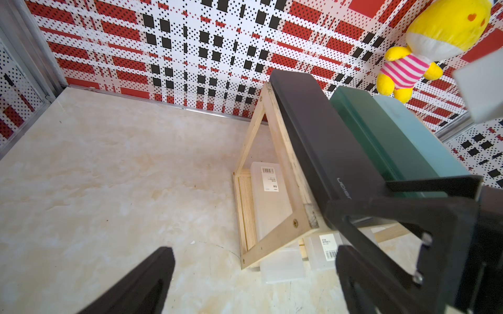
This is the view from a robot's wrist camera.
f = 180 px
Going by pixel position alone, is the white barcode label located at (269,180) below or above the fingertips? above
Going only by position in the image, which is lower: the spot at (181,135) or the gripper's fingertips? the gripper's fingertips
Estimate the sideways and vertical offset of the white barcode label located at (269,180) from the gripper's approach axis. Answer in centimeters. right 3.4 cm / down 12.5 cm
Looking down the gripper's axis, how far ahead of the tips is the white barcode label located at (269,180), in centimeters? 24.8 cm
